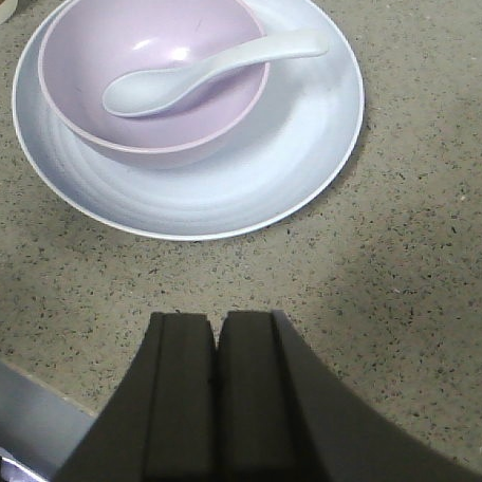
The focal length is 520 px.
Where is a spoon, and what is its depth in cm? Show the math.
Location: (140, 93)
Edges: (102, 103), (328, 43)
Size in pixels = sqrt((328 - 102)^2 + (103 - 43)^2) = 234 px
Real size: about 15.4 cm
Depth = focal length * real size / size in pixels = 520 * 15.4 / 234 = 34.2 cm
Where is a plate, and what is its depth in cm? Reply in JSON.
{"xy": [293, 144], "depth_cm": 34.7}
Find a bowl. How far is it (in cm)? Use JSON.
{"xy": [130, 22], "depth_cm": 35.4}
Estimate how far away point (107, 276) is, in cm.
31.1
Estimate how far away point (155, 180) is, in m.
0.333
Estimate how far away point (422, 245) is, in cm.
32.2
